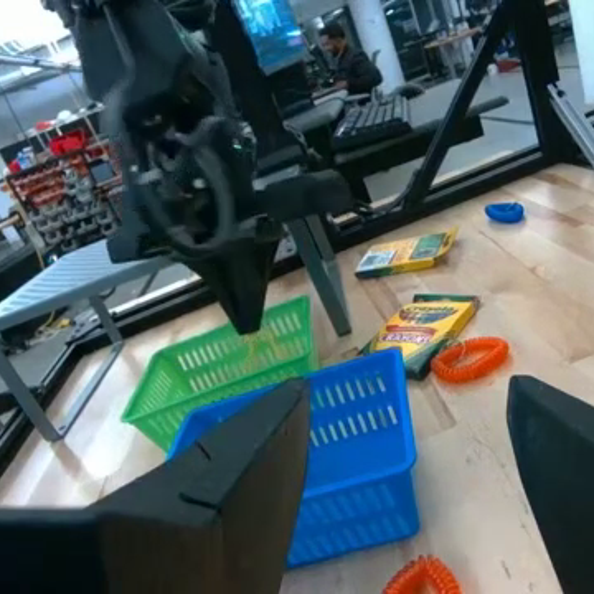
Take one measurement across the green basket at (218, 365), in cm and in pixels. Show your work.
Actual span ~ 17.1 cm
Edge pixels: (125, 421), (309, 320)
Span in the image = sqrt((309 - 125)**2 + (421 - 320)**2) = 210 px
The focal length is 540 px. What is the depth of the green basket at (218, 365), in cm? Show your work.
Depth = focal length * actual span / span in the image = 540 * 17.1 / 210 = 44.0 cm
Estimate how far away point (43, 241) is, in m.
4.185
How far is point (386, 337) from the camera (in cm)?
46.2
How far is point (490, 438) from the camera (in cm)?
32.6
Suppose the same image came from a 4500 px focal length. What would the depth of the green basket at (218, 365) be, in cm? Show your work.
Depth = focal length * actual span / span in the image = 4500 * 17.1 / 210 = 366.4 cm
